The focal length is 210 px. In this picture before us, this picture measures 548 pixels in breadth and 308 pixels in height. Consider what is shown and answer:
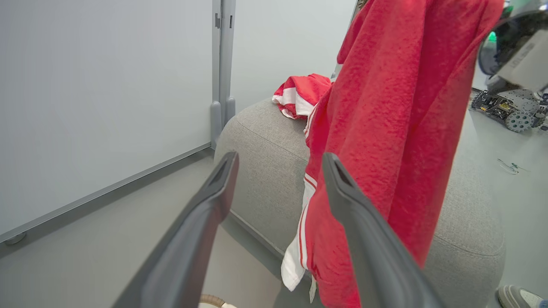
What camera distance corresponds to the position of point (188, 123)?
2.190 feet

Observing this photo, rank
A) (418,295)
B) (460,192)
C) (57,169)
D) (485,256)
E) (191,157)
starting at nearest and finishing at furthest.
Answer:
(418,295)
(485,256)
(460,192)
(57,169)
(191,157)

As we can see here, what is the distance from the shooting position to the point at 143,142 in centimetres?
57.1

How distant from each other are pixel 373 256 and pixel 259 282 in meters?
0.515

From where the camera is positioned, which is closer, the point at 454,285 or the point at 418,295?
the point at 418,295

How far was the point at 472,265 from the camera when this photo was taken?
0.841 feet

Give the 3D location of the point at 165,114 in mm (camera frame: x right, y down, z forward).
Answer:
(-315, -90, 589)

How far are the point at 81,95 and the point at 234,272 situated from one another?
51.8 centimetres

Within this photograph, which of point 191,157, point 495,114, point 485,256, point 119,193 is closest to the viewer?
point 485,256

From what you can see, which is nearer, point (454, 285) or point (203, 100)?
point (454, 285)

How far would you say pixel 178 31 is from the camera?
51.7cm

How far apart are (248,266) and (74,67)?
0.572 metres

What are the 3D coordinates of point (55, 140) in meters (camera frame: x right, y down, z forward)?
(-0.458, -0.012, 0.407)

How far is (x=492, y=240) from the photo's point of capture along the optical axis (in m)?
0.267

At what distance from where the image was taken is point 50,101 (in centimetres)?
37.6

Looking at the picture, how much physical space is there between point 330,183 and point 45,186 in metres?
0.629

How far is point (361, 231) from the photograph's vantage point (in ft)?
0.228

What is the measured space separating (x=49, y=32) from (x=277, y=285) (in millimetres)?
681

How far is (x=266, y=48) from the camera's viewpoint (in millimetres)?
803

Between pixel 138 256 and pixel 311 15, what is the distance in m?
1.087

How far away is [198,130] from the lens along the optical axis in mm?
716

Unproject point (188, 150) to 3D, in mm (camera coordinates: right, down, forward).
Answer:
(-300, 14, 717)

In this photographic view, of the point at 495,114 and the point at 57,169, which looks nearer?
the point at 57,169
